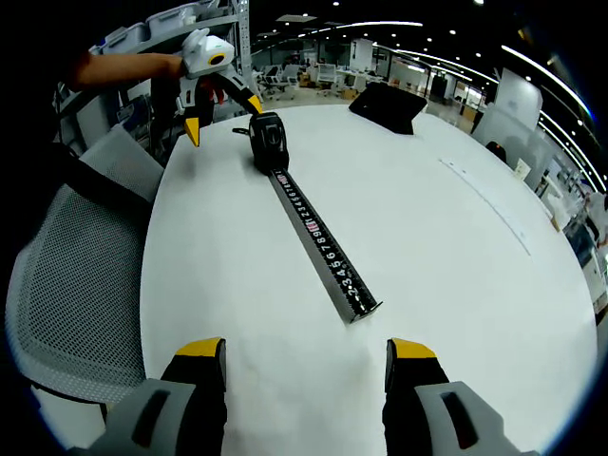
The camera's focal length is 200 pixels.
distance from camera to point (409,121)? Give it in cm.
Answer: 41.3 centimetres.
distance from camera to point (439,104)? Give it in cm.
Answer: 324.1 centimetres.
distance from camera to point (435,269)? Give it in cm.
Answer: 18.8 centimetres.
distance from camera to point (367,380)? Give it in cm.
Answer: 12.5 centimetres.
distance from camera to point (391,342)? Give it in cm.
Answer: 9.0 centimetres.
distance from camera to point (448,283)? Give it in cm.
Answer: 17.7 centimetres.
